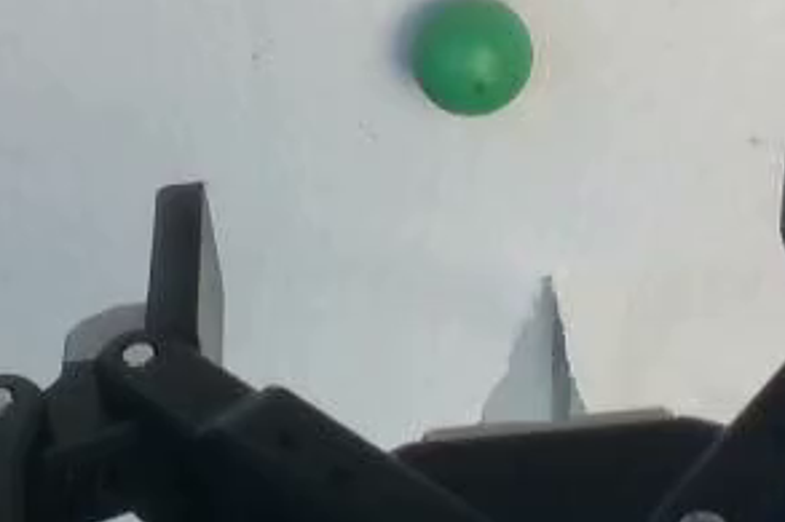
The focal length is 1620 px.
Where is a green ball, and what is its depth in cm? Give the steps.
Position in the image: (470, 54)
Endpoints: (423, 93), (511, 6)
Apparent span = √((511 - 423)² + (93 - 6)²) = 124 px
True span ≈ 4.3 cm
Depth = focal length × true span / apparent span = 1620 × 4.3 / 124 = 56.2 cm
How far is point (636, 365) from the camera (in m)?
0.736
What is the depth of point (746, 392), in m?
0.748
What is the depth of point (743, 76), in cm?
62.3
